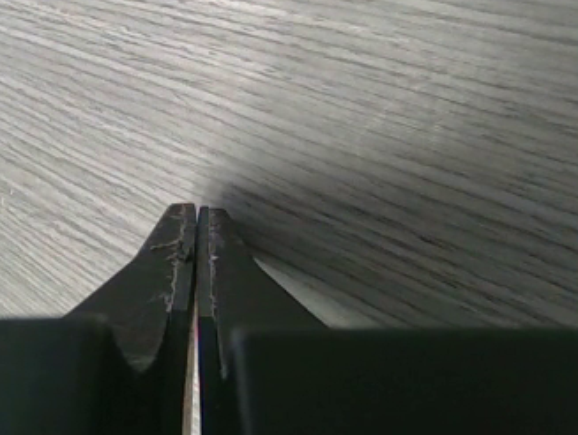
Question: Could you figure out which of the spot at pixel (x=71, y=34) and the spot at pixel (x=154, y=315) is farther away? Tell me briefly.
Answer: That's the spot at pixel (x=71, y=34).

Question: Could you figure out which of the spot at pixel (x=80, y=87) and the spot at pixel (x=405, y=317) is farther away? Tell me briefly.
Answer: That's the spot at pixel (x=80, y=87).

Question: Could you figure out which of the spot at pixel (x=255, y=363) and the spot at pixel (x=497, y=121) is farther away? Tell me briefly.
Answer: That's the spot at pixel (x=497, y=121).

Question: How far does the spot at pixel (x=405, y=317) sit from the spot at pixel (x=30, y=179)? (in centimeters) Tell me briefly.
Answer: roughly 12.5 cm

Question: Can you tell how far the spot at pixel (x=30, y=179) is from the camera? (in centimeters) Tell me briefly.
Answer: That's 20.1 cm.

